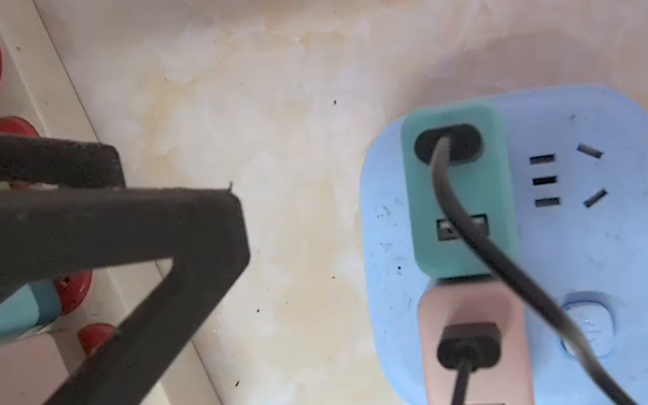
Give the depth of the blue socket block at column 613, row 238 relative to the camera. [cm] Round it. Reply in plain English. Answer: The depth is 17 cm.
Can you estimate how far the spot at column 179, row 45 is from the blue socket block at column 613, row 238? [cm] Round it. Reply in plain English. Answer: The distance is about 19 cm.
How far is the spot at column 623, row 267 located from the spot at column 445, row 334? [cm] Round it. Reply in plain English. Answer: Around 7 cm.
Between the spot at column 609, row 188 and the spot at column 114, row 59, how far is it? [cm] Round it. Reply in plain English. Answer: roughly 21 cm
Camera-to-spot at column 609, row 188 range? [cm] Round it. Reply in plain English. Answer: Estimated at 17 cm.
Guess how far the spot at column 114, row 59 is from the lens. [cm] Round it. Reply in plain English. Answer: Around 26 cm.
Which is nearer to the camera, would you say: the spot at column 179, row 45 or the spot at column 623, row 267? Reply in plain English. Answer: It looks like the spot at column 623, row 267 is nearer.
hey which is further back, the spot at column 575, row 226 or the spot at column 445, row 334
Reply in plain English. Answer: The spot at column 575, row 226 is farther.
